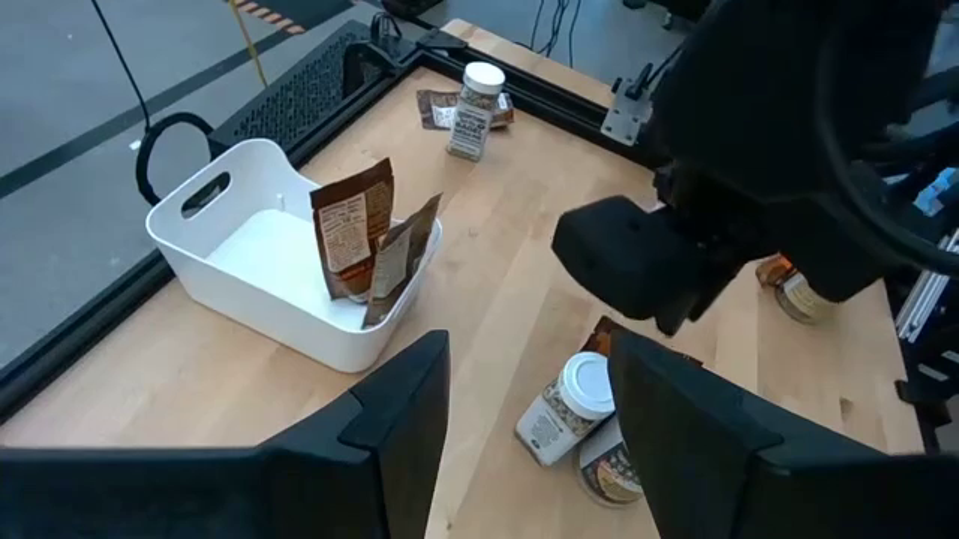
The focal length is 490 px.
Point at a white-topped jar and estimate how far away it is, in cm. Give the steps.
Position in the image: (571, 406)
Edges: (550, 385), (590, 430)
Size in the image = √((590 - 550)² + (430 - 385)²) = 60 px
Actual size ≈ 3.9 cm
Distance from the camera = focal length × actual size / size in the image = 490 × 3.9 / 60 = 31.9 cm
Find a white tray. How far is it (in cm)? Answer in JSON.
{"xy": [237, 247], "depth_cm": 44.2}
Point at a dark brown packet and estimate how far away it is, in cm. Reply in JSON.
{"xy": [351, 201], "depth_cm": 35.7}
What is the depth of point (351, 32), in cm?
122.8
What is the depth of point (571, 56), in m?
2.500
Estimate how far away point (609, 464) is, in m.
0.345
